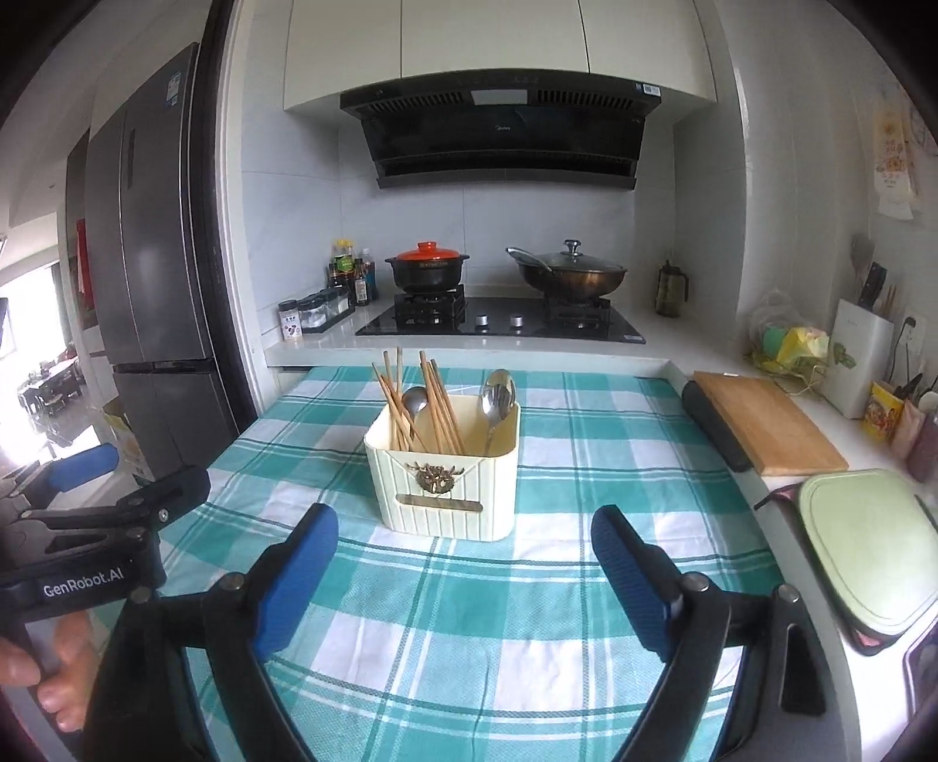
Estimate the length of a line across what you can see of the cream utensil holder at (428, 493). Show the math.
Physical size ≈ 15.5 cm
Edges: (368, 461), (516, 470)
Size in pixels = √((516 - 368)² + (470 - 461)²) = 148 px
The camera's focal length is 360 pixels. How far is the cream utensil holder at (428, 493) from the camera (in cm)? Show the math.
Distance from the camera = focal length × physical size / size in pixels = 360 × 15.5 / 148 = 37.7 cm
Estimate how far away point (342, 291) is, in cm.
110.8
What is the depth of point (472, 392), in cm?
72.4
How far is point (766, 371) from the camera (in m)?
0.636
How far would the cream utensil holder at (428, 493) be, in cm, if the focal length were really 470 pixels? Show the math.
Distance from the camera = focal length × physical size / size in pixels = 470 × 15.5 / 148 = 49.2 cm
